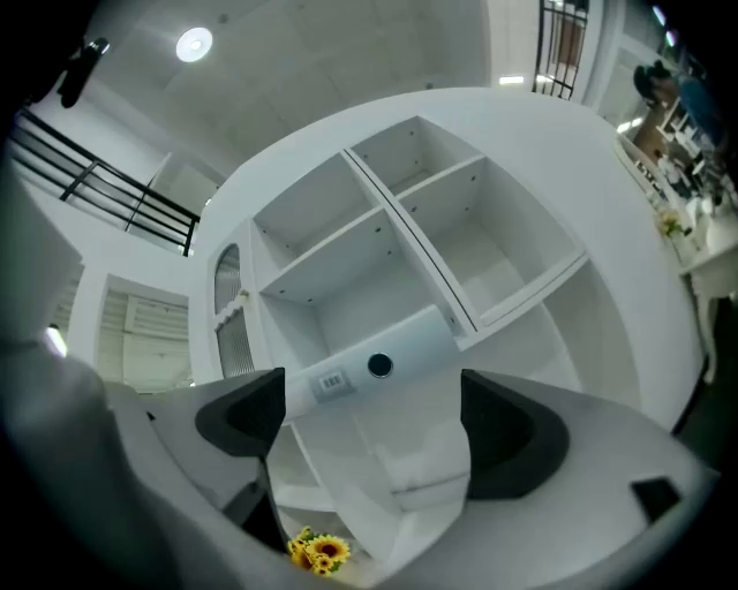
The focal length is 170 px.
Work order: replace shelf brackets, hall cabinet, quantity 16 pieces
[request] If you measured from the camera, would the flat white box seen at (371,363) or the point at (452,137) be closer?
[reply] flat white box seen at (371,363)
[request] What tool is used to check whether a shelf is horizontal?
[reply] A spirit level
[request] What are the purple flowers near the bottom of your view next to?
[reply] The flowers are yellow, not purple; they're beside the white shelving.
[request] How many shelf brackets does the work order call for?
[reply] The work order calls for 16 pieces.
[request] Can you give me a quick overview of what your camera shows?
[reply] My gripper is in front of a white shelving unit with several open compartments, and a pale object with a label is between the jaws. The room is mostly white, with dark railings and a round ceiling light. A cluttered area is visible off to the right.
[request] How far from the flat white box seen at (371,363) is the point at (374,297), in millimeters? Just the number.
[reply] 394
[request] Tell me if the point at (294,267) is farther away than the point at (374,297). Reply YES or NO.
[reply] NO
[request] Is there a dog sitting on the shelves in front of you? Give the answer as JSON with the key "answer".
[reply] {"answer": "no"}
